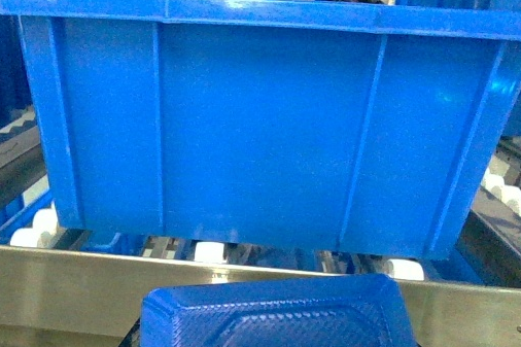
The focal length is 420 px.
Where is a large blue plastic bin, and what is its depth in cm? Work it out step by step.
Location: (307, 125)
Endpoints: (37, 111), (498, 136)
Apparent size = √((498 - 37)² + (136 - 111)²) = 462 px
Physical size ≈ 30.7 cm
Distance = focal length × physical size / apparent size = 420 × 30.7 / 462 = 27.9 cm
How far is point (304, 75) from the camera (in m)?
0.257
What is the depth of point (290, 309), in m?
0.070
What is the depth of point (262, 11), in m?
0.231
